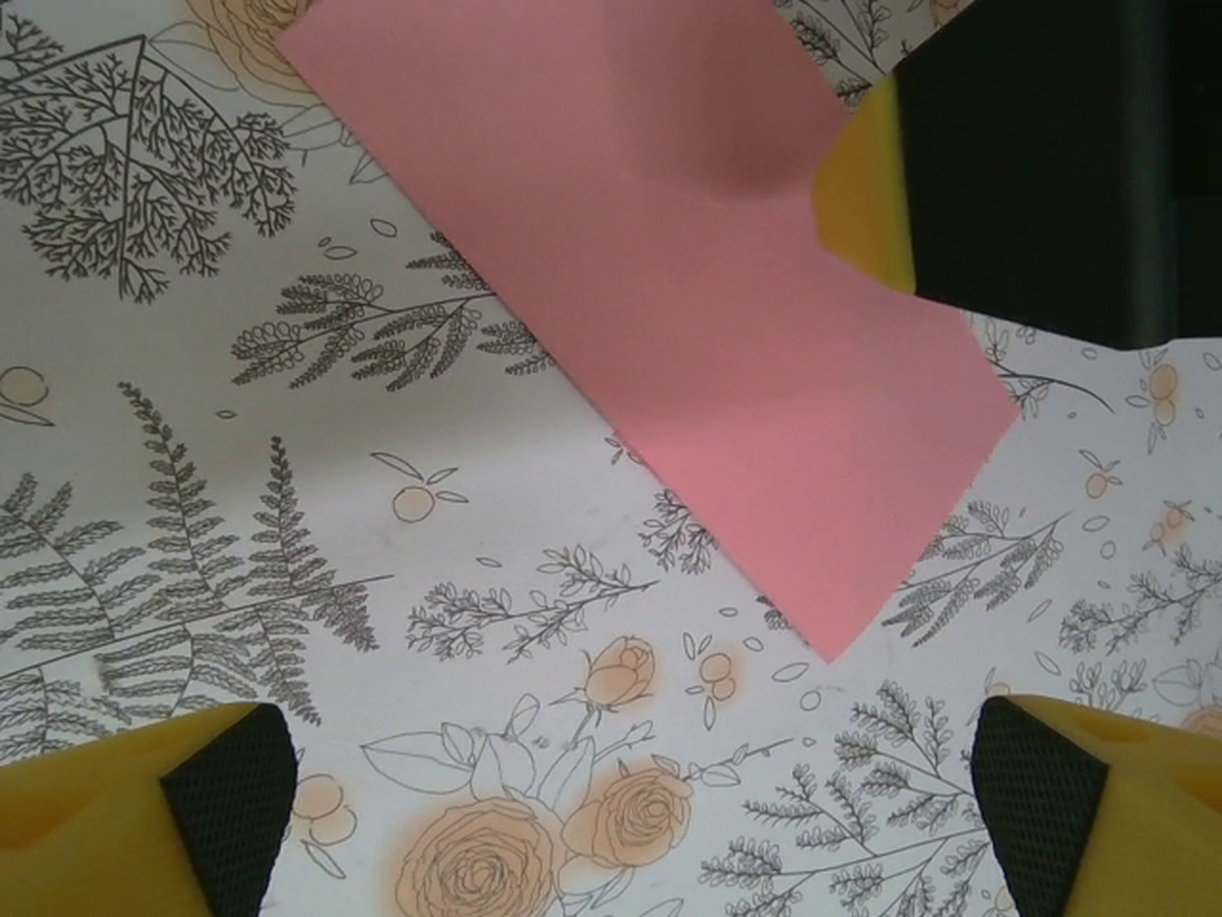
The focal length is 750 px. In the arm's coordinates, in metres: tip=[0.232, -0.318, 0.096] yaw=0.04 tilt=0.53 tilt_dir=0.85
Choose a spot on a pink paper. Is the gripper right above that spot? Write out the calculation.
Pink paper: pixel (613, 153)
Spot straight below the gripper: (494, 587)
Error right in the picture ≈ 0.029 m
Error up in the picture ≈ 0.098 m
Picture right, in the arm's axes = (cos(yaw), sin(yaw)) = (cos(0.04), sin(0.04)) = (0.999, 0.040)
Picture up, in the arm's axes = (-sin(yaw), cos(yaw)) = (-0.040, 0.999)
Move = error right × picture right + error up × picture up = 0.029 × (0.999, 0.040) + 0.098 × (-0.040, 0.999) = (0.025, 0.099) m
New position = tip + move = (0.232, -0.318) + (0.025, 0.099) = (0.257, -0.219) m
Length of the move = √(0.025² + 0.099²) = 0.102 m
Lined up (within 0.02 m)? 0.102 ≥ 0.02, so no
